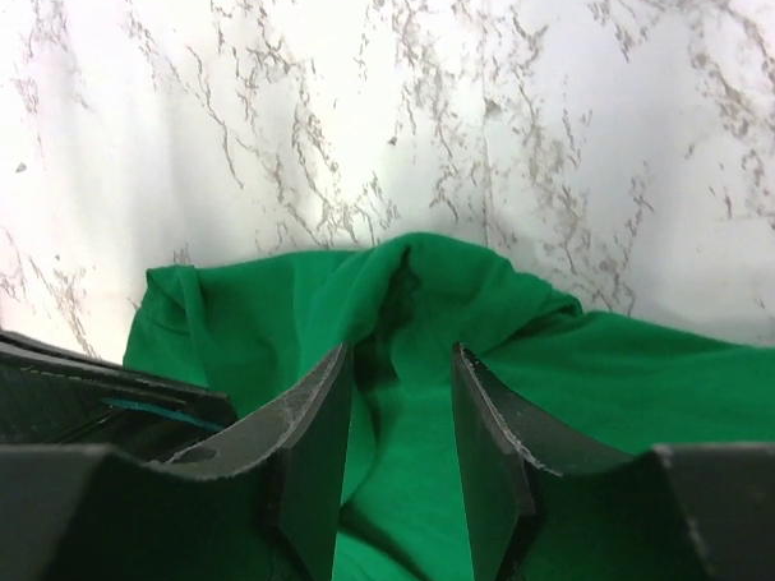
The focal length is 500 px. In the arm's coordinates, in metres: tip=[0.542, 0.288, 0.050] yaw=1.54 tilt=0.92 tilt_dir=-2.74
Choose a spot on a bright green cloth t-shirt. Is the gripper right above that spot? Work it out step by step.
Bright green cloth t-shirt: pixel (243, 330)
Where the gripper would land: (424, 350)
Offset right in the image ≈ -0.086 m
Offset up in the image ≈ 0.000 m
Image right, in the arm's axes = (cos(yaw), sin(yaw)) = (cos(1.54), sin(1.54)) = (0.031, 1.000)
Image up, in the arm's axes = (-sin(yaw), cos(yaw)) = (-1.000, 0.031)
Move = offset right * image right + offset up * image up = -0.086 * (0.031, 1.000) + 0.000 * (-1.000, 0.031) = (-0.003, -0.086) m
New position = tip + move = (0.542, 0.288) + (-0.003, -0.086) = (0.539, 0.202) m
Distance to move = sqrt((-0.003)^2 + (-0.086)^2) = 0.086 m
Lined up (within 0.02 m)? 0.086 >= 0.02, so no
